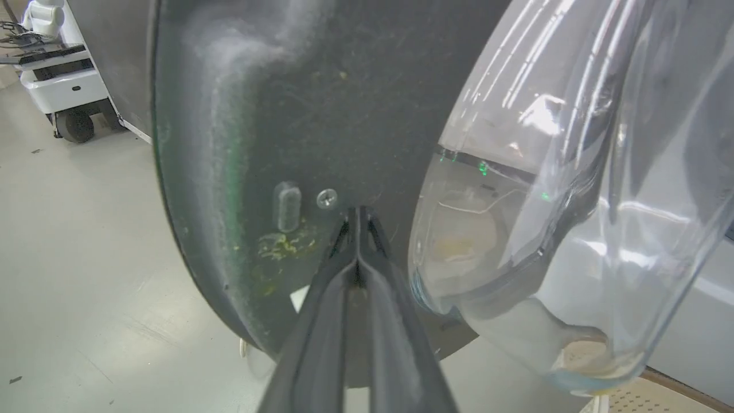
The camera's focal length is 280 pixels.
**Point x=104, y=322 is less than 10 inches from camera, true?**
no

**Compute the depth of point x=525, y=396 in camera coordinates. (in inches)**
about 19.0 inches

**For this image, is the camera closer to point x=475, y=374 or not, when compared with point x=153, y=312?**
yes

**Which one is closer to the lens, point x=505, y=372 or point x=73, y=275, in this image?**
point x=505, y=372

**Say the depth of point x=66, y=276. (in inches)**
about 30.0 inches

